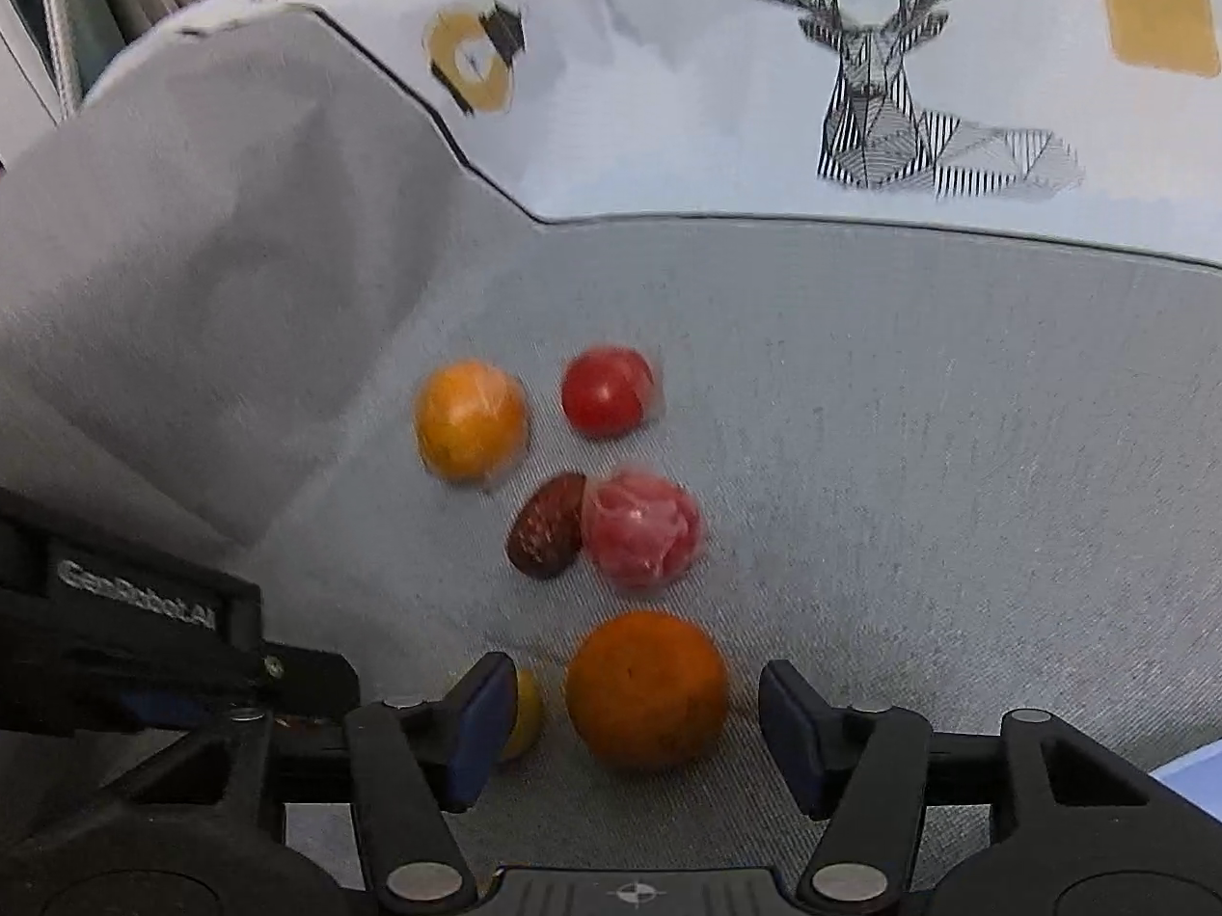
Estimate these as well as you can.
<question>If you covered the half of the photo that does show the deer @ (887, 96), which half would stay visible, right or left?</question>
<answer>left</answer>
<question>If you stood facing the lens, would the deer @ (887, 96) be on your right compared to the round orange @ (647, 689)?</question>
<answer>no</answer>
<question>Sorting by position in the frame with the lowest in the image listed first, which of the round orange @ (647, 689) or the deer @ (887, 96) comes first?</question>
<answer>the round orange</answer>
